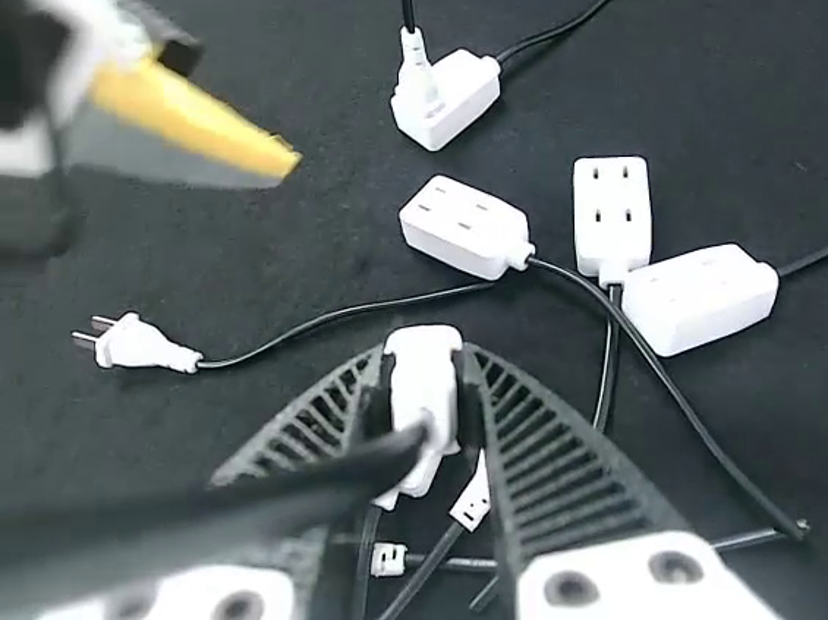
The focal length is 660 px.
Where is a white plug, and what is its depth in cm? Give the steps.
Position in the image: (695, 298)
Endpoints: (630, 320), (774, 272)
Size in the image = √((774 − 630)² + (320 − 272)²) = 152 px
Physical size ≈ 5.3 cm
Depth = focal length × physical size ÷ size in the image = 660 × 5.3 ÷ 152 = 23.0 cm
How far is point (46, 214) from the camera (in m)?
0.151
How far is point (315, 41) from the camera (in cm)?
36.7
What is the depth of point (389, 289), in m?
0.279
